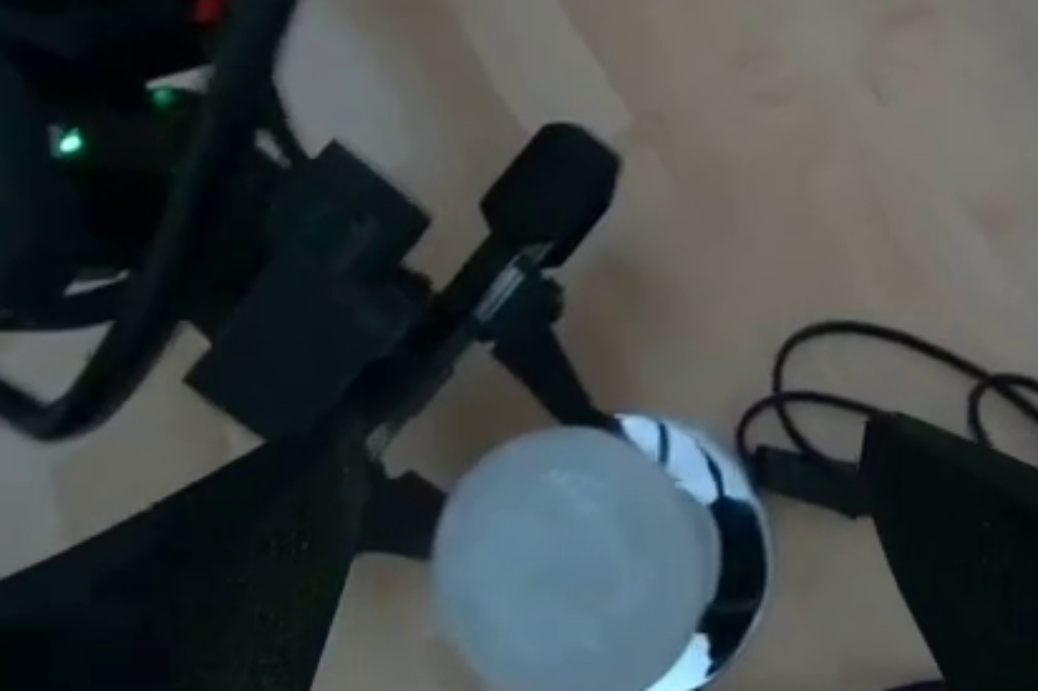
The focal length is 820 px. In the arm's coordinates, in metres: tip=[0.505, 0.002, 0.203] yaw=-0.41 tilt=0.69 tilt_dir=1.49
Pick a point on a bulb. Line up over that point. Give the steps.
Bulb: at (573, 556)
Spot straight below the gripper: (711, 500)
Gap right in the image ≈ -0.021 m
Gap up in the image ≈ -0.018 m
Image right, in the arm's axes = (cos(yaw), sin(yaw)) = (cos(-0.41), sin(-0.41)) = (0.917, -0.399)
Image up, in the arm's axes = (-sin(yaw), cos(yaw)) = (0.399, 0.917)
Move = gap right * image right + gap up * image up = -0.021 * (0.917, -0.399) + (-0.018) * (0.399, 0.917) = (-0.026, -0.008) m
New position = tip + move = (0.505, 0.002) + (-0.026, -0.008) = (0.479, -0.006) m
Length of the move = sqrt((-0.026)^2 + (-0.008)^2) = 0.027 m
Lined up before moving (within 0.02 m)? 0.027 >= 0.02, so no
